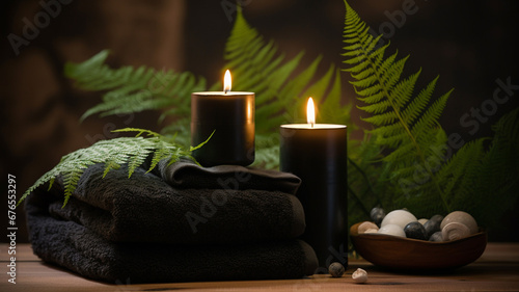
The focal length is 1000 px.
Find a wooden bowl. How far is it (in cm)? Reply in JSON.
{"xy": [417, 251], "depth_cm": 108.7}
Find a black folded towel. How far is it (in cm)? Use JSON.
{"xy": [157, 256], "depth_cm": 104.6}
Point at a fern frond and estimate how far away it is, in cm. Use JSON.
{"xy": [109, 158], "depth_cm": 109.0}
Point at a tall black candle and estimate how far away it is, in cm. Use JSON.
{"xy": [320, 185], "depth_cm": 111.8}
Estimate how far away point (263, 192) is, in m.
1.082
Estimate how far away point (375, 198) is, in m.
1.243
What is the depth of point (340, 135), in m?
1.122
